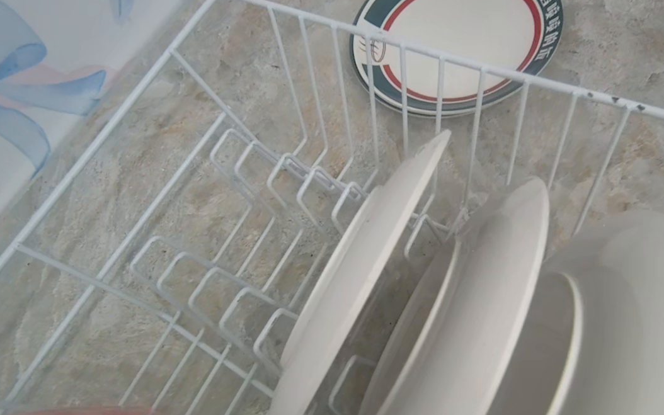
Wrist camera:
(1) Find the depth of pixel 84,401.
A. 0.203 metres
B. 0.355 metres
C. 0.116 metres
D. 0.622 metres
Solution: B
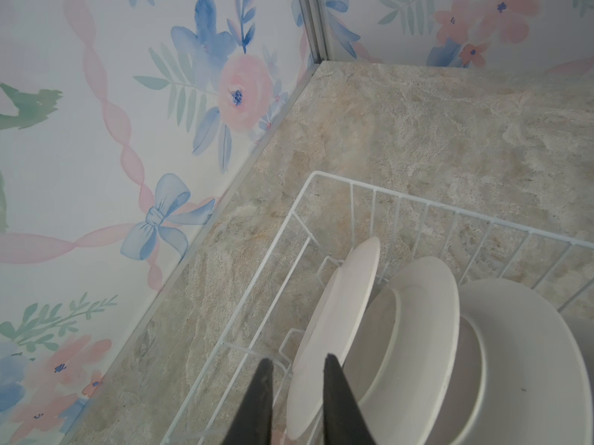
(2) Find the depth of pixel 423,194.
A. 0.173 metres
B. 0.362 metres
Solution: B
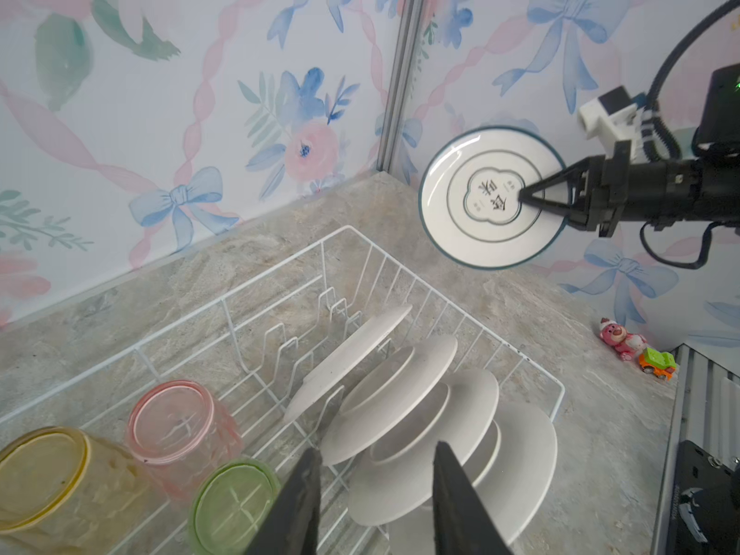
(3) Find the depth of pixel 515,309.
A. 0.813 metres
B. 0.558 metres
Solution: B
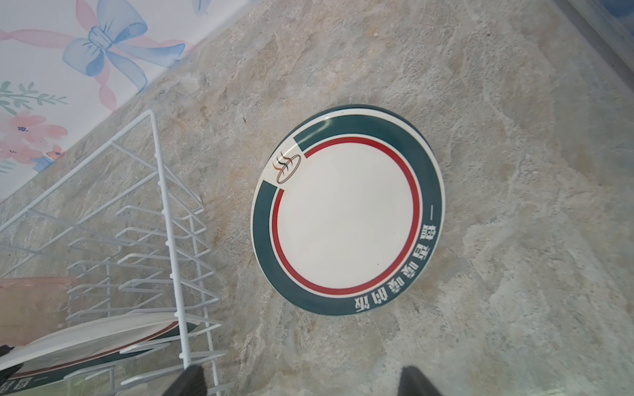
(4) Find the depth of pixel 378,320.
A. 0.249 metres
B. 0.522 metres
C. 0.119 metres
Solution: A
